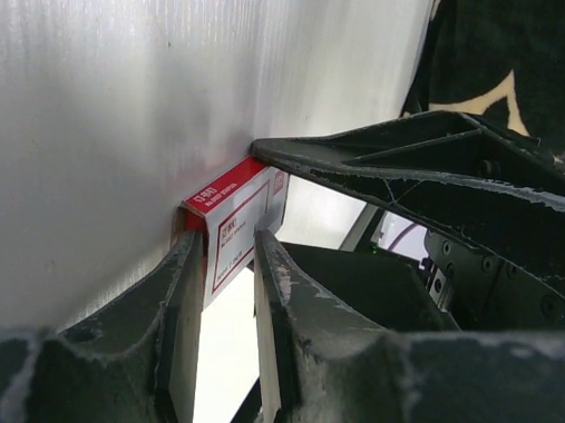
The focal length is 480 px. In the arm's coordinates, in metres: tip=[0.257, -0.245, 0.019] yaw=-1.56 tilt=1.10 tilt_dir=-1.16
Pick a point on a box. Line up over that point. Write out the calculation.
Box: pixel (244, 210)
Spot straight below the gripper: (187, 224)
Gap right in the picture ≈ 0.022 m
Gap up in the picture ≈ -0.005 m (measured parallel to the ground, though from here the point appears above the landing spot)
Picture right, in the arm's axes = (cos(yaw), sin(yaw)) = (cos(-1.56), sin(-1.56)) = (0.011, -1.000)
Picture up, in the arm's axes = (-sin(yaw), cos(yaw)) = (1.000, 0.011)
Move = gap right × picture right + gap up × picture up = 0.022 × (0.011, -1.000) + (-0.005) × (1.000, 0.011) = (-0.005, -0.022) m
New position = tip + move = (0.257, -0.245) + (-0.005, -0.022) = (0.252, -0.267) m
Length of the move = √((-0.005)² + (-0.022)²) = 0.023 m
Lined up to begin with (within 0.02 m)? 0.023 ≥ 0.02, so no
